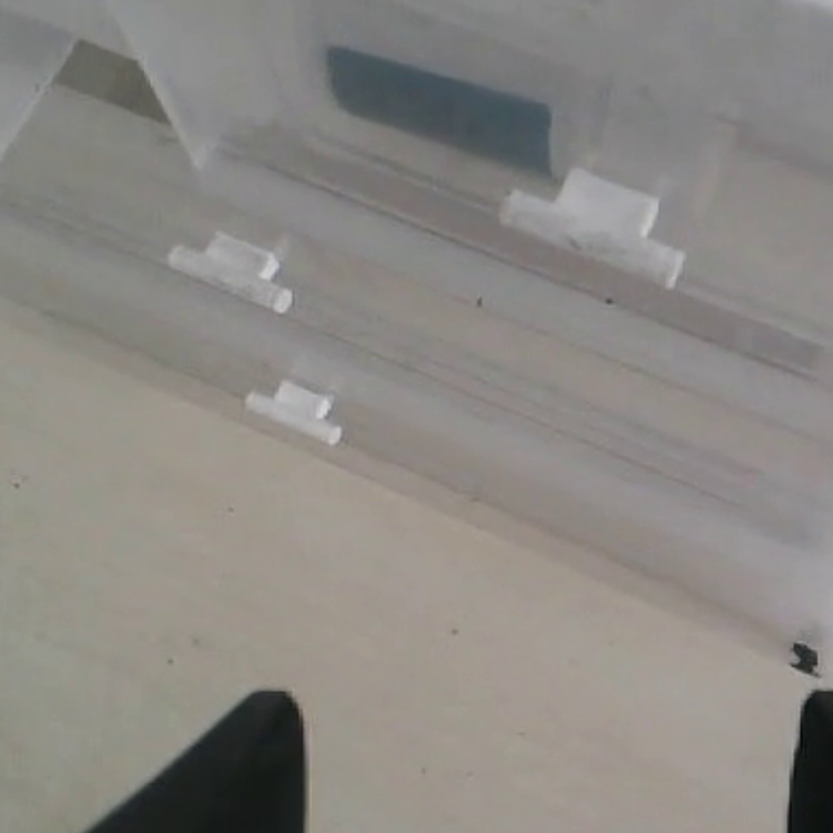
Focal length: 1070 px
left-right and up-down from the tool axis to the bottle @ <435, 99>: Left: 18 mm / up: 68 mm.
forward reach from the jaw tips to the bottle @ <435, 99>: 78 mm.
